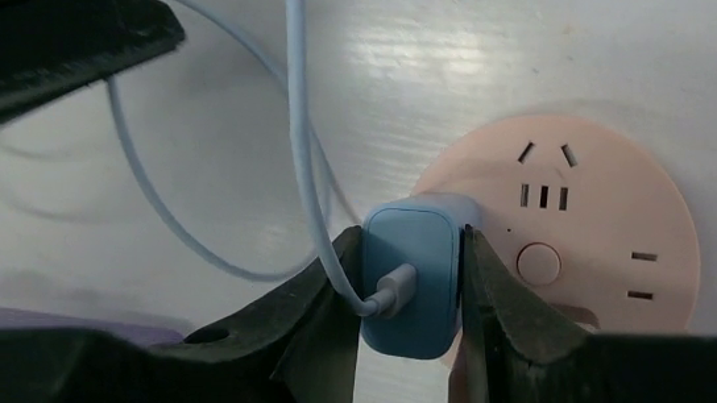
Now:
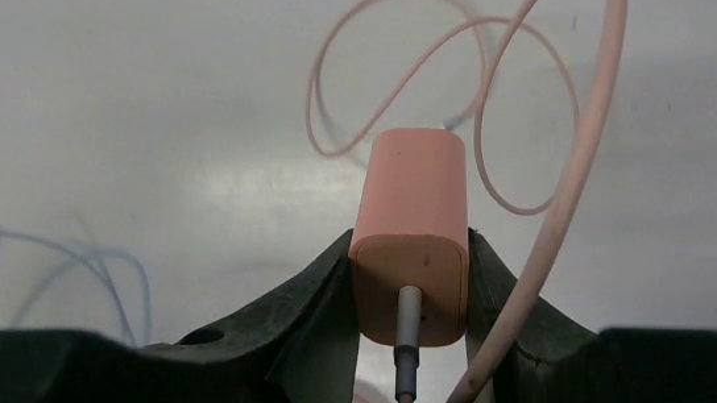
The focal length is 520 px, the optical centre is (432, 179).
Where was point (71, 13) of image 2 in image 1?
out of view
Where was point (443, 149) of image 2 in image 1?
moved
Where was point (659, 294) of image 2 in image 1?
out of view
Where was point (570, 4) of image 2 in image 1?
out of view
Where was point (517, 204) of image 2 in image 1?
out of view
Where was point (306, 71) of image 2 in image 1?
out of view
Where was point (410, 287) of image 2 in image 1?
moved
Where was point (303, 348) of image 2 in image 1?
on the gripper
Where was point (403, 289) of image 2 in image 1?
moved
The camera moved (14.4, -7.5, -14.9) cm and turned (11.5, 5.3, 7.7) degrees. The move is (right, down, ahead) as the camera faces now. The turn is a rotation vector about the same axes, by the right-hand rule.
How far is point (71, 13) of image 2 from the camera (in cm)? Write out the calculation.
In image 1: out of view, so can't triangulate
Depth ≈ 39.0 cm
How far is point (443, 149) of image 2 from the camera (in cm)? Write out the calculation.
In image 1: it moved, so can't triangulate
Depth ≈ 13.5 cm
